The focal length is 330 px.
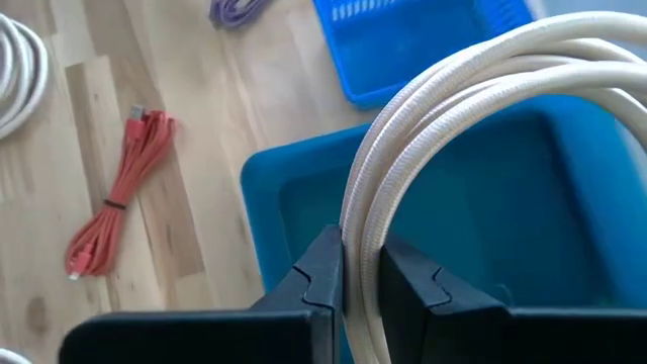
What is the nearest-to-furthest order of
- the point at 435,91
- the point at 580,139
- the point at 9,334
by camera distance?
the point at 435,91 → the point at 580,139 → the point at 9,334

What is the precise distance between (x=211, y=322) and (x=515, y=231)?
279mm

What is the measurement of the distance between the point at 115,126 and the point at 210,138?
0.305ft

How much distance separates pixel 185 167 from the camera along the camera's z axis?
293 millimetres

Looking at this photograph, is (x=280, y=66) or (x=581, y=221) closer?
(x=581, y=221)

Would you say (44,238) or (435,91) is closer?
(435,91)

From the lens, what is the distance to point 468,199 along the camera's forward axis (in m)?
0.267

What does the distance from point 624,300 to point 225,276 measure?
1.003ft

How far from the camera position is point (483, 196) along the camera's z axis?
0.266 meters

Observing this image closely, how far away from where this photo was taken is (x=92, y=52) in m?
0.318

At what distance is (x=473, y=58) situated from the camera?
8.6 cm

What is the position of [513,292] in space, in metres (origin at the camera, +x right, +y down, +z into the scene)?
(0.145, 0.088, 0.258)

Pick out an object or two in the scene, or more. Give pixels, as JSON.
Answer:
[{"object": "coiled white braided cable", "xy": [456, 91]}]

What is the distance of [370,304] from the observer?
3.54 inches

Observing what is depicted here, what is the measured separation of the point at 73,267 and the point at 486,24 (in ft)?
1.299

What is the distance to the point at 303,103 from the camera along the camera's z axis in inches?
11.63

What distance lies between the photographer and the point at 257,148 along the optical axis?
0.957 ft

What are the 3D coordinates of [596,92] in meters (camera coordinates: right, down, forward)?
(0.076, -0.025, 0.093)
